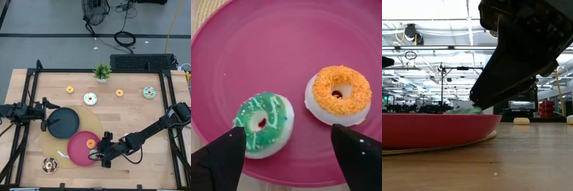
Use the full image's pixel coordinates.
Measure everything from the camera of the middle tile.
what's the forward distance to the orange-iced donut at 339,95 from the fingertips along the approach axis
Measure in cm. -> About 3 cm along the axis.
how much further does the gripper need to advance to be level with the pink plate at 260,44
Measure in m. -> It's 0.10 m.
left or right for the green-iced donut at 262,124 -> The green-iced donut at 262,124? left.
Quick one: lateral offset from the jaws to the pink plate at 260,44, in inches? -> Looks like 1 in to the left.
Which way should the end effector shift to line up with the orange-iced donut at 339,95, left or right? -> Confirmed: right.
